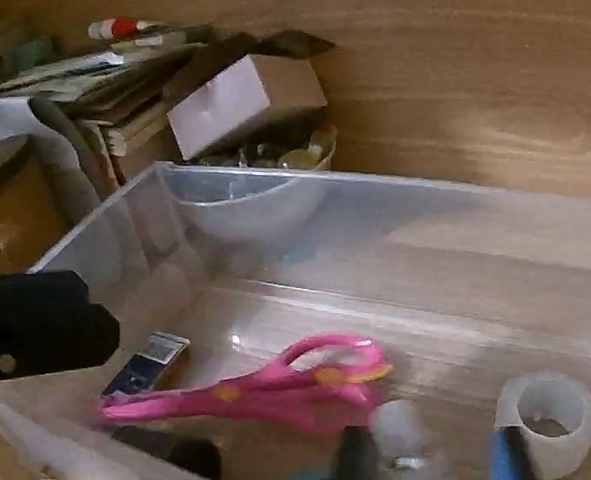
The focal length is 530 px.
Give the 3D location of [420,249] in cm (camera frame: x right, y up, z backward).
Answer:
(5.8, -0.4, -24.0)

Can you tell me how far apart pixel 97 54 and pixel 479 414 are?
11.39 inches

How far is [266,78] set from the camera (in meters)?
0.29

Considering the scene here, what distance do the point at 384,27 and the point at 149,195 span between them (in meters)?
0.17

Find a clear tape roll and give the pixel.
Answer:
[549, 422]

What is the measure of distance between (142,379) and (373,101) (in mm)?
216

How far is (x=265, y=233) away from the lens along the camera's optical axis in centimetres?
28.6

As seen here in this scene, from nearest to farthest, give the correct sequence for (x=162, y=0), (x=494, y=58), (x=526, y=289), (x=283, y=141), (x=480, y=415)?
(x=480, y=415) < (x=526, y=289) < (x=494, y=58) < (x=283, y=141) < (x=162, y=0)

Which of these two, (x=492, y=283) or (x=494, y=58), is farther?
(x=494, y=58)

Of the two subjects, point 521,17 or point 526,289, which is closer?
point 526,289

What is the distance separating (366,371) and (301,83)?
0.18 metres

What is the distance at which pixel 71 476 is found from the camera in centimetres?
20.3

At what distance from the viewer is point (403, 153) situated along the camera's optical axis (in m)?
0.34

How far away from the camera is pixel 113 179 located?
0.32 m

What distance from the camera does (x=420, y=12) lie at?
28.6 centimetres

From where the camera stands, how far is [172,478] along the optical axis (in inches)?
5.04

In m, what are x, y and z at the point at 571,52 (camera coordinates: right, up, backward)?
(0.146, 0.110, -0.254)

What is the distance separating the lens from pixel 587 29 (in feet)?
0.80
